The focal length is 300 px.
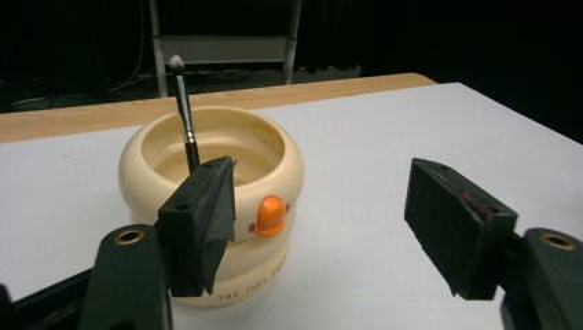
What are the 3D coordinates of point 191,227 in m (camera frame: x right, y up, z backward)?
(-0.023, -0.014, -0.068)

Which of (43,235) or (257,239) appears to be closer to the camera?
(257,239)

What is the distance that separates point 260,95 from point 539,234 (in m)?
0.441

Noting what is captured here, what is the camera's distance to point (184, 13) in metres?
1.463

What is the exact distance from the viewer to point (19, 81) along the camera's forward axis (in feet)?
4.754

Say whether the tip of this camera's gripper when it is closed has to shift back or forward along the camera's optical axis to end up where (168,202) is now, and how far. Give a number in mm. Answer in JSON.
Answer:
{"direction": "back", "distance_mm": 42}

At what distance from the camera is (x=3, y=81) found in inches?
55.62

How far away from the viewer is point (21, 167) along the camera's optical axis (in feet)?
0.856

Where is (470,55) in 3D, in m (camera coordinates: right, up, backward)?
(0.682, 0.420, -1.130)

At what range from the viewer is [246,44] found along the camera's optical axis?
1700mm

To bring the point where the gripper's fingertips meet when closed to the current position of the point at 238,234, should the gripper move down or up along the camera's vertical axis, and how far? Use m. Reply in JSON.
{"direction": "down", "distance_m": 0.026}

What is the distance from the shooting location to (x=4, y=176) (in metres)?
0.250

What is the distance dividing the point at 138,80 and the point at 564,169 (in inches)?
74.05

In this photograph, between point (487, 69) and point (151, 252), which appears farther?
point (487, 69)

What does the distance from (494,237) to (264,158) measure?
15.6cm

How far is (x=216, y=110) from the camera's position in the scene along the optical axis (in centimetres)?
20.0

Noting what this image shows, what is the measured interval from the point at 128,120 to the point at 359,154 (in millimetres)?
286

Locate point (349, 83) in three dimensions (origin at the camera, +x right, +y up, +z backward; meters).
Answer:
(0.112, 0.160, -0.579)

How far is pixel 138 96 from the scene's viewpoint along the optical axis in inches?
66.12

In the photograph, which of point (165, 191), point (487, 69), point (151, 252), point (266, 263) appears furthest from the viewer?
point (487, 69)

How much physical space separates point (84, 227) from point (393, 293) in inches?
9.35

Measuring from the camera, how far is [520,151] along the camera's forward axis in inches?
16.89

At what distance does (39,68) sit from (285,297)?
1723mm

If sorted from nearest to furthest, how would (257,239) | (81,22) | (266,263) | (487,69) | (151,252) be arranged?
(151,252) < (257,239) < (266,263) < (487,69) < (81,22)

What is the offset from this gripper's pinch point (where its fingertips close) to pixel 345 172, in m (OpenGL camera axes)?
(0.049, 0.000, -0.214)

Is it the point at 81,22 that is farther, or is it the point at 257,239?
the point at 81,22

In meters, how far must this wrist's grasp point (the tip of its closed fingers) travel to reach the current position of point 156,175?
0.079
